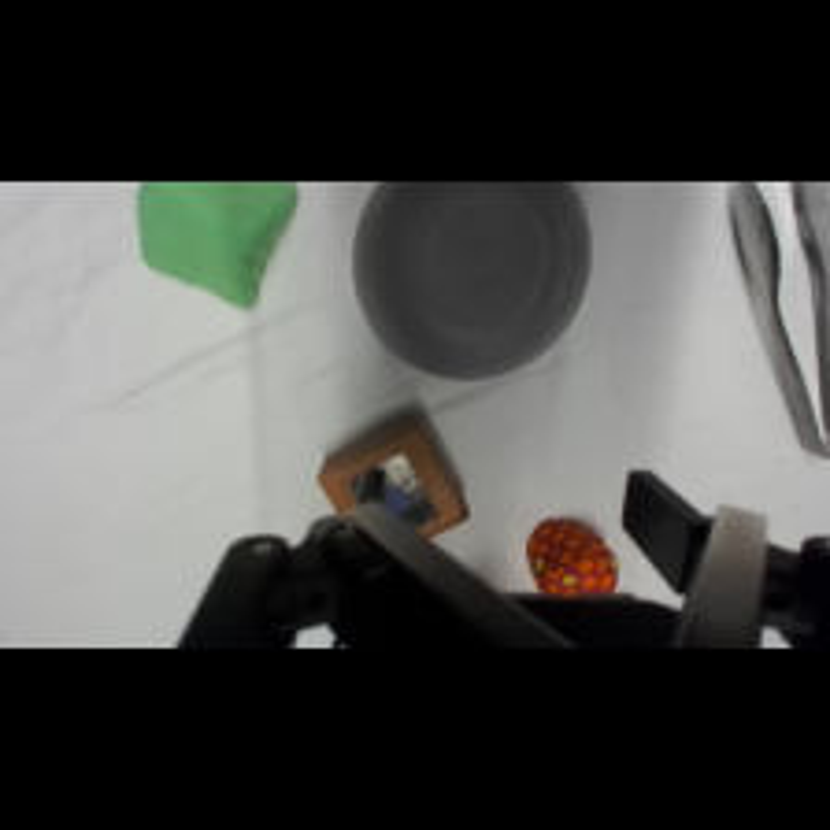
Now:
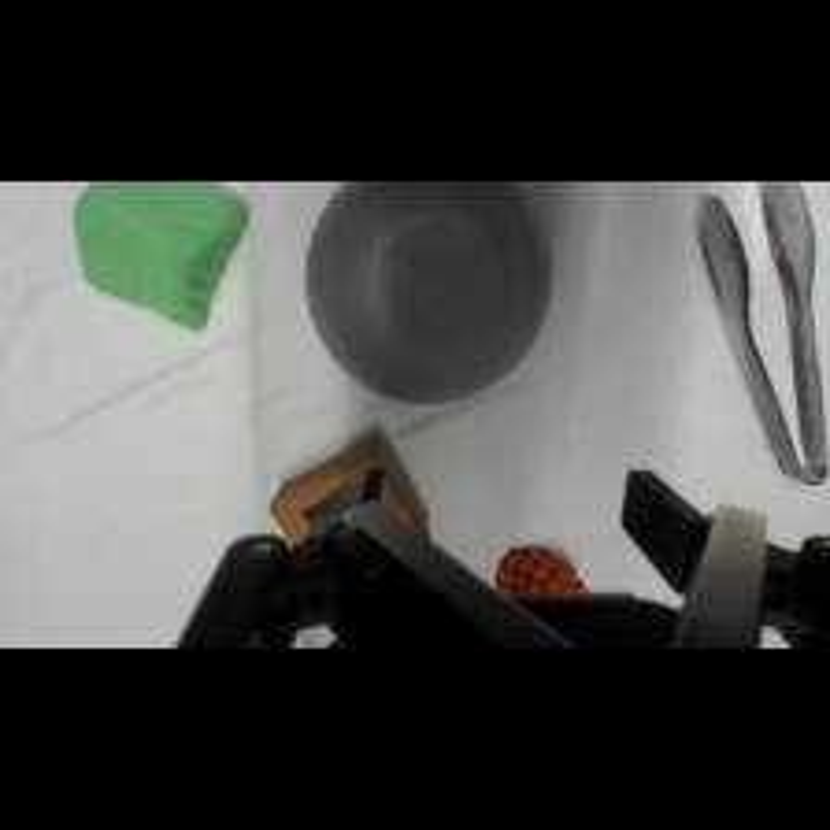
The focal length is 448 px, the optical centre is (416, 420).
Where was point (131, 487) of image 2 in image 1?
[181, 459]
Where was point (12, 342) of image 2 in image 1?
[71, 320]
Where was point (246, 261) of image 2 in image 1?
[295, 241]
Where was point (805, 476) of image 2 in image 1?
[826, 450]
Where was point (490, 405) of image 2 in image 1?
[526, 382]
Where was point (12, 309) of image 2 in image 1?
[72, 287]
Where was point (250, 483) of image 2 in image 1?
[294, 456]
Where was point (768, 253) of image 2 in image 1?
[797, 235]
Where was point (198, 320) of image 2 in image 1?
[249, 298]
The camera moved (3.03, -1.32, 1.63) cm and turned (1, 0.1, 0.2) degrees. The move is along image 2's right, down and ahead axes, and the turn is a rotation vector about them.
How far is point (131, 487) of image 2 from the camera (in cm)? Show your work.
Match in image 1: (181, 459)
Lens distortion: small
Without the rotation = (181, 459) rotated by (-1, -0.1, -0.2) degrees = (180, 468)
Disparity in x = 180 - 131 = 49 px
Pixels from centre = 180 - 416 = -236 px
Depth = (focal length · move right - pixels from centre · move ahead) / disparity = (448 · 3.03 - (-236) · 1.63) / 49 = (1357.44 - (-384.68)) / 49 = 1742.12 / 49 = 35.6 cm
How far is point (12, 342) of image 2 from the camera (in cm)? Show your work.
Match in image 1: (71, 320)
Lens distortion: small
Without the rotation = (71, 320) rotated by (-1, -0.1, -0.2) degrees = (71, 329)
Disparity in x = 71 - 12 = 59 px
Pixels from centre = 71 - 416 = -345 px
Depth = (focal length · move right - pixels from centre · move ahead) / disparity = (448 · 3.03 - (-345) · 1.63) / 59 = (1357.44 - (-562.35)) / 59 = 1919.79 / 59 = 32.5 cm
